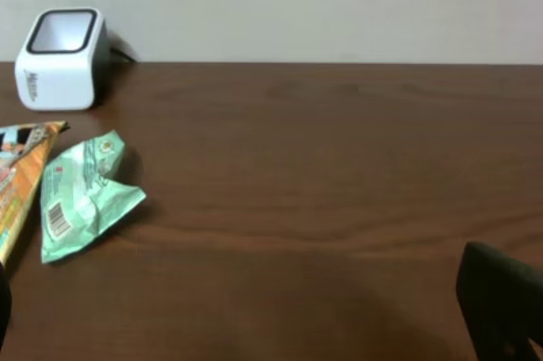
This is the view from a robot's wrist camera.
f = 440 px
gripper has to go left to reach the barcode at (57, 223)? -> Yes
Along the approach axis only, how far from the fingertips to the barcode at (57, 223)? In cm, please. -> 18.3
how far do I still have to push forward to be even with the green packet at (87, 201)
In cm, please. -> 19.0
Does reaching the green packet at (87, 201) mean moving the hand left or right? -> left
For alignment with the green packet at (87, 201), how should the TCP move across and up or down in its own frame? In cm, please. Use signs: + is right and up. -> -9.8, -10.4
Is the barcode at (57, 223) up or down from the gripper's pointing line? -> down
